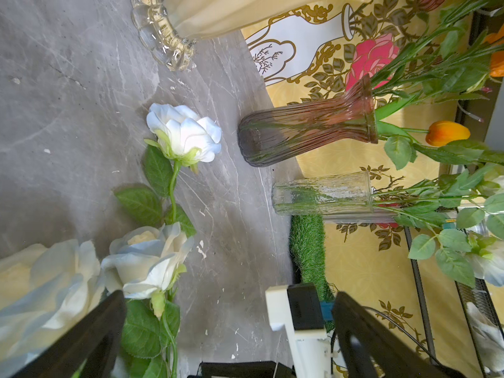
- the green stem seen at x=177, y=162 lateral side relative to the gripper: left
- the pale blue-white rose seen at x=189, y=135 horizontal side vs hand: left
- the orange-yellow tulip seen at x=445, y=131 alignment move from the gripper axis (cm; count right and down as positive): (30.9, -1.5)
- TCP advance needed to reach the orange-yellow tulip seen at x=445, y=131 (cm): 23.3
